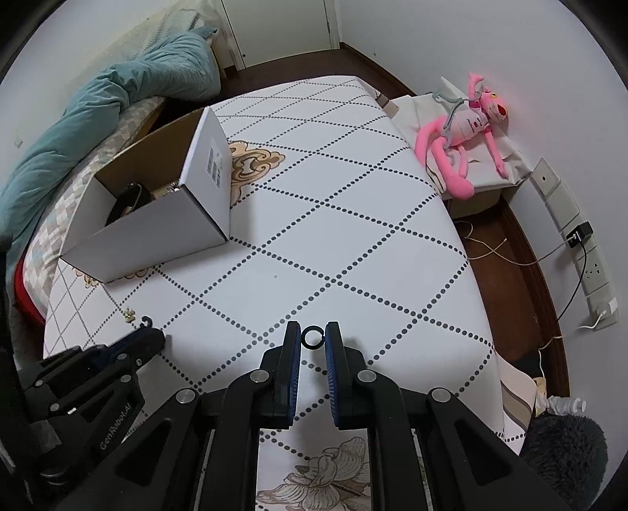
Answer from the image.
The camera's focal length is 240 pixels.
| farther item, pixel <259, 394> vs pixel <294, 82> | Pixel <294, 82> |
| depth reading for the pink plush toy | 49.1 centimeters |
